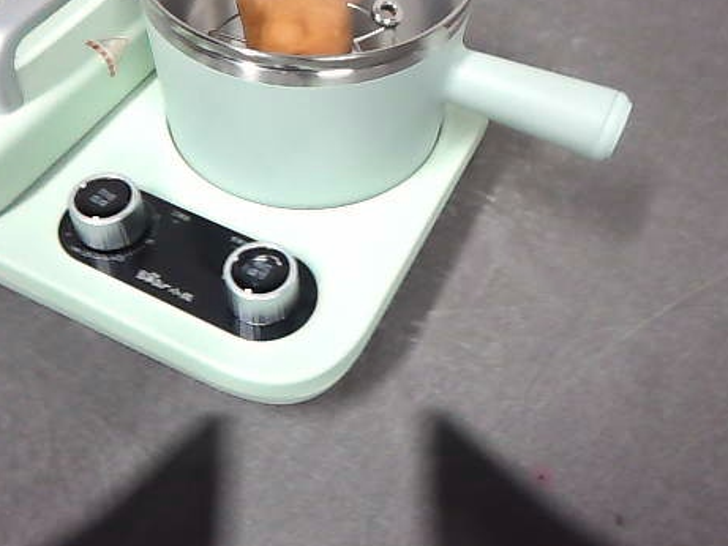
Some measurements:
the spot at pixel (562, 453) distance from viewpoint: 35.9 centimetres.
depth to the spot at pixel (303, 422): 35.8 centimetres.
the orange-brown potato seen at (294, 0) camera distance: 33.2 centimetres.
